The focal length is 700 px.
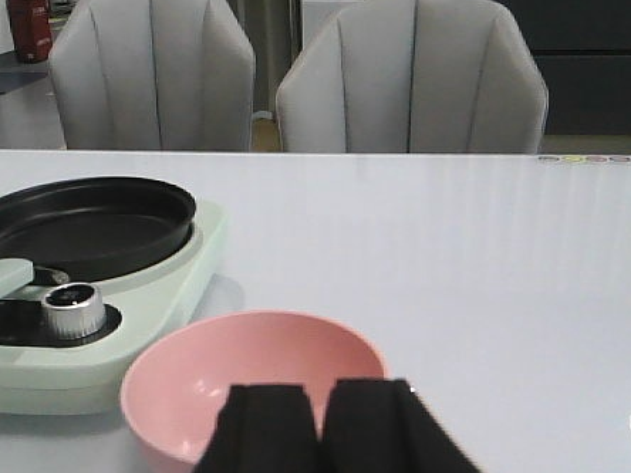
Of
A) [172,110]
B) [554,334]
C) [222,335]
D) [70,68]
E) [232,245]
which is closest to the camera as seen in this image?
[222,335]

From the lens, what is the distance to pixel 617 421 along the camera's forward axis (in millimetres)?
406

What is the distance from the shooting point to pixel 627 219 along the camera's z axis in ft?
2.241

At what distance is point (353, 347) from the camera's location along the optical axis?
1.258 ft

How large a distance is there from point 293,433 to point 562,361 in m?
0.403

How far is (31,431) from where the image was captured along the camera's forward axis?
404mm

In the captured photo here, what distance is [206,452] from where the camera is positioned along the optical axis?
0.095 m

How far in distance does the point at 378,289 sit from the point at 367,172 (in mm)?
298

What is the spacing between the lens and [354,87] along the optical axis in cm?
132.3

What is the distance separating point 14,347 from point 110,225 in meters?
0.186

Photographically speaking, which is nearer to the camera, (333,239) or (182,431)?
(182,431)

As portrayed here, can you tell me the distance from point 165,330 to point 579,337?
28.3 centimetres

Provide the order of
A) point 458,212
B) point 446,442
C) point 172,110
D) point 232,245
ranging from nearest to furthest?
point 446,442, point 232,245, point 458,212, point 172,110

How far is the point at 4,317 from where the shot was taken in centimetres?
40.1

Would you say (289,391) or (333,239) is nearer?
(289,391)

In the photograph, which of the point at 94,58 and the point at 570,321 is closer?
the point at 570,321

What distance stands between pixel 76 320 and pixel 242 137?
54.45 inches

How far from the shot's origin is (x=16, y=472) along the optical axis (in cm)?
37.4

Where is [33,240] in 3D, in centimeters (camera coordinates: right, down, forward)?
(-21.0, 0.3, 52.1)

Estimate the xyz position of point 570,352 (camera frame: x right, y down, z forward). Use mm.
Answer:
(170, 78, 471)

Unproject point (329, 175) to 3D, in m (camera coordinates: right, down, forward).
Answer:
(0.016, -0.072, 0.830)

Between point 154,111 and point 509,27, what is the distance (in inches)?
36.63

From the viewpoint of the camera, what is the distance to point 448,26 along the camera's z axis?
1295mm
